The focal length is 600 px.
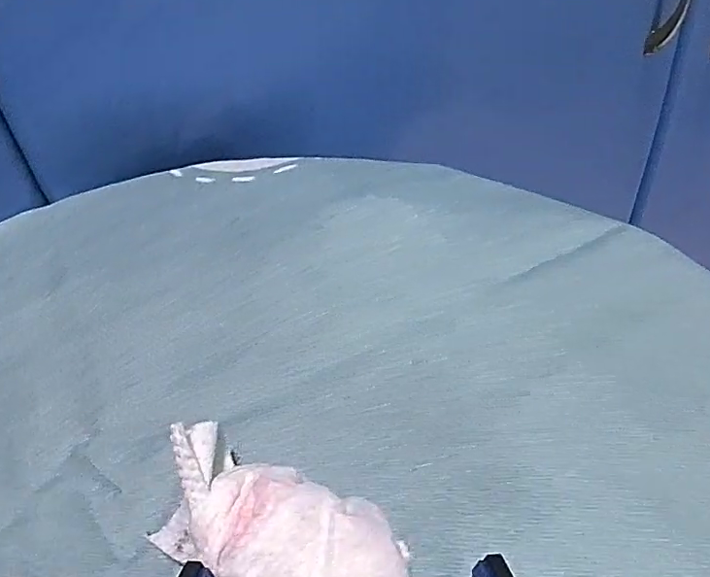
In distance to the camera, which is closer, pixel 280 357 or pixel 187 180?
pixel 280 357

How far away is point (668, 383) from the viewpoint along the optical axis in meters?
0.16

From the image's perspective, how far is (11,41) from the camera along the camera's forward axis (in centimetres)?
20.1

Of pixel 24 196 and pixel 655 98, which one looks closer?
pixel 24 196

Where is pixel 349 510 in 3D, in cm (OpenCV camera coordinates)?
(-0.1, 4.5, 11.5)

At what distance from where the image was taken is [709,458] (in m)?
0.14

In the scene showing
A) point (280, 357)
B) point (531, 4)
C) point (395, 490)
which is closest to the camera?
point (395, 490)

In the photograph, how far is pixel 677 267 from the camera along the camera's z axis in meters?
0.19

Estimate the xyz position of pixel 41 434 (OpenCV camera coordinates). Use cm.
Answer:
(-9.7, 4.1, 16.3)

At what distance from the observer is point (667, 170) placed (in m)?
0.40

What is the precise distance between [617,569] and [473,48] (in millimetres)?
248

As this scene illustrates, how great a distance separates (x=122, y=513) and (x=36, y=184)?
0.18 metres

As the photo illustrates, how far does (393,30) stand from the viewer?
0.867 feet

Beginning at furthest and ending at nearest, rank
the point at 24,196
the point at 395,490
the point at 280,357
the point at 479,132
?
the point at 479,132, the point at 24,196, the point at 280,357, the point at 395,490

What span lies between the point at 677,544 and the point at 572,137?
27.8 centimetres

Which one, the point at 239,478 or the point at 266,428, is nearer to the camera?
the point at 239,478

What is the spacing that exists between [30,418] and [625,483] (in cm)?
17.8

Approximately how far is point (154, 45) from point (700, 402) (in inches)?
9.54

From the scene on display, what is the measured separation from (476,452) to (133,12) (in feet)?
0.69

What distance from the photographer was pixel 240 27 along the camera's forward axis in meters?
0.24

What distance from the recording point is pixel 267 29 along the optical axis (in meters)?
0.24

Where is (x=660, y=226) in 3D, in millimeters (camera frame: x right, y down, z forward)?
(249, -61, 445)

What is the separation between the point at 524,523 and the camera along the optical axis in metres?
0.14
